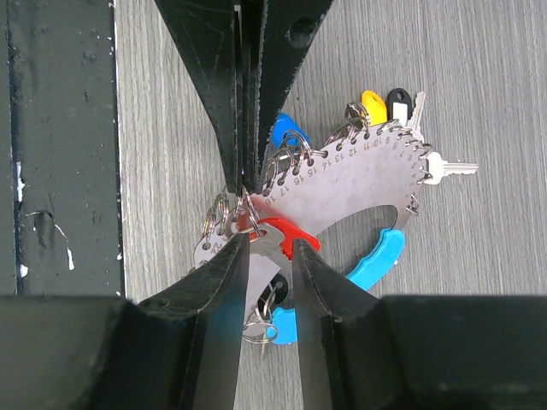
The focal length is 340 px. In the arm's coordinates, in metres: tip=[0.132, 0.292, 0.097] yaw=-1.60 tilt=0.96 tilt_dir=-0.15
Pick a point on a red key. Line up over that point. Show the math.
Red key: pixel (273, 229)
Going straight down, the gripper lands at: (263, 243)
Offset right in the picture ≈ 0.005 m
Offset up in the picture ≈ 0.006 m
Picture right, in the arm's axes = (cos(yaw), sin(yaw)) = (cos(-1.60), sin(-1.60)) = (-0.029, -1.000)
Picture up, in the arm's axes = (-sin(yaw), cos(yaw)) = (1.000, -0.029)
Move = offset right × picture right + offset up × picture up = 0.005 × (-0.029, -1.000) + 0.006 × (1.000, -0.029) = (0.006, -0.005) m
Target = tip + move = (0.132, 0.292) + (0.006, -0.005) = (0.138, 0.287) m
Distance to move = √(0.006² + (-0.005)²) = 0.008 m
Already lined up (within 0.02 m)? 0.008 < 0.02, so yes
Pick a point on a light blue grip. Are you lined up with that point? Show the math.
Light blue grip: pixel (380, 260)
Going straight down, the gripper lands at: (263, 243)
Offset right in the picture ≈ 0.091 m
Offset up in the picture ≈ -0.014 m
Picture right, in the arm's axes = (cos(yaw), sin(yaw)) = (cos(-1.60), sin(-1.60)) = (-0.029, -1.000)
Picture up, in the arm's axes = (-sin(yaw), cos(yaw)) = (1.000, -0.029)
Move = offset right × picture right + offset up × picture up = 0.091 × (-0.029, -1.000) + (-0.014) × (1.000, -0.029) = (-0.017, -0.091) m
Target = tip + move = (0.132, 0.292) + (-0.017, -0.091) = (0.115, 0.201) m
Distance to move = √((-0.017)² + (-0.091)²) = 0.093 m
Lined up (within 0.02 m)? 0.093 ≥ 0.02, so no
